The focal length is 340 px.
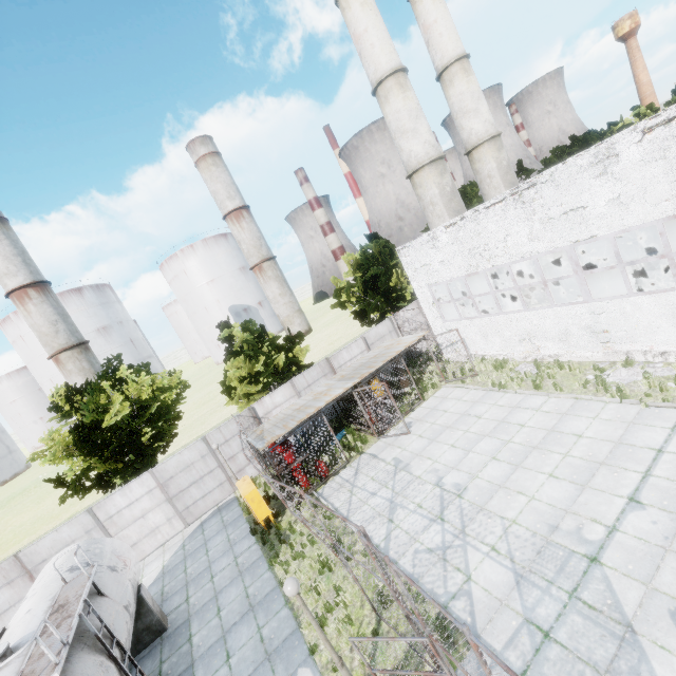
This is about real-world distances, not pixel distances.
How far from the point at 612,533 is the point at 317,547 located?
8.77m

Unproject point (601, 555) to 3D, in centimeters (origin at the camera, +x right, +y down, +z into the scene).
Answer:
(595, 490, 762)

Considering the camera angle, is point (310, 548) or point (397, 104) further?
point (397, 104)

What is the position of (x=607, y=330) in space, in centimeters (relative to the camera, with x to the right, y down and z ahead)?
(1073, -31, 1344)

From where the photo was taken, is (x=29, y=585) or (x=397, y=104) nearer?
(x=29, y=585)

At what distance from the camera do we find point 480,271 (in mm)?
16859

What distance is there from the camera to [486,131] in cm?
2630

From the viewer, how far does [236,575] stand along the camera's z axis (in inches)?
503

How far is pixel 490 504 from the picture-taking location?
10.3 meters

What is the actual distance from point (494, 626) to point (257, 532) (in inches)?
399

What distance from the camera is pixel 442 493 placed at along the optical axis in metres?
11.6

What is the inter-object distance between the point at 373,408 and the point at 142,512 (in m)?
12.9

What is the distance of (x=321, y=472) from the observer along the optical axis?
15.6 metres

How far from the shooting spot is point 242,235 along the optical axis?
6544cm

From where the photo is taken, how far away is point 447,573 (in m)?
8.94

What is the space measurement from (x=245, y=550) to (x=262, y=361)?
10.0 m

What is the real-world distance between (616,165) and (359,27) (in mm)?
20304

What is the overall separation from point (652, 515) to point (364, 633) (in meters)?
7.40

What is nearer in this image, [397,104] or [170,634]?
[170,634]

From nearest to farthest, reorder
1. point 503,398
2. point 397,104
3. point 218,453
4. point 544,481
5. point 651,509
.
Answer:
1. point 651,509
2. point 544,481
3. point 503,398
4. point 218,453
5. point 397,104

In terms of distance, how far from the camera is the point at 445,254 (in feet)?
59.1

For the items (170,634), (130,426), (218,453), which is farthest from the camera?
(130,426)

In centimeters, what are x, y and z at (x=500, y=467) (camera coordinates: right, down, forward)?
(551, 439, 1148)
